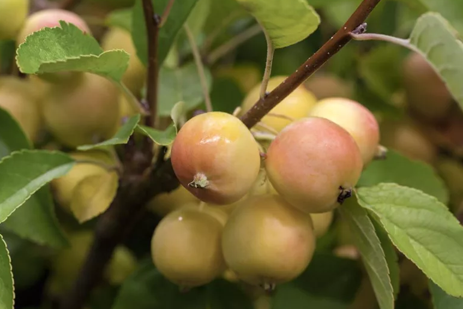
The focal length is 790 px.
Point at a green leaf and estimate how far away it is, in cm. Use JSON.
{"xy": [371, 257], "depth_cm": 27.0}
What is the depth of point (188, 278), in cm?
28.3
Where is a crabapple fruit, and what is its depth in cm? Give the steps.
Pixel: (314, 164)
Edges: (276, 137), (350, 190)
Apparent size = sqrt((350 - 276)^2 + (190 - 137)^2) = 91 px
Physical size: about 2.9 cm
Distance = focal length * physical size / apparent size = 790 * 2.9 / 91 = 25.2 cm
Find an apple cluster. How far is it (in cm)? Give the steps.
Pixel: (261, 188)
Edges: (160, 271), (361, 105)
Apparent size = sqrt((361 - 160)^2 + (271 - 105)^2) = 261 px
Physical size: about 8.7 cm
Distance = focal length * physical size / apparent size = 790 * 8.7 / 261 = 26.3 cm
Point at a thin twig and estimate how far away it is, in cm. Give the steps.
Pixel: (199, 68)
Edges: (187, 24), (211, 111)
Apparent size = sqrt((211 - 187)^2 + (111 - 24)^2) = 90 px
Physical size: about 3.7 cm
Distance = focal length * physical size / apparent size = 790 * 3.7 / 90 = 32.5 cm
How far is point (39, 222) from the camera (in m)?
0.319
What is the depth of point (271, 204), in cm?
27.0
